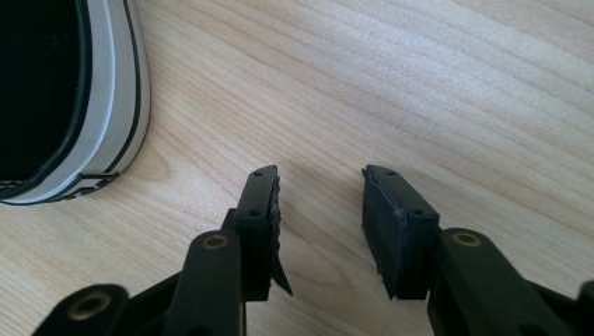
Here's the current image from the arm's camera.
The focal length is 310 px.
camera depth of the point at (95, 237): 4.7 in
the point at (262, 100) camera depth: 4.5 in
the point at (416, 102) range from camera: 4.3 in
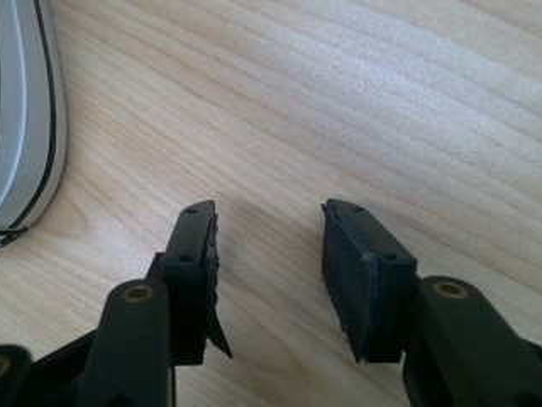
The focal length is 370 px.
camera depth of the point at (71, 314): 4.4 in
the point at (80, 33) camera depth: 4.5 in
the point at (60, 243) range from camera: 4.5 in
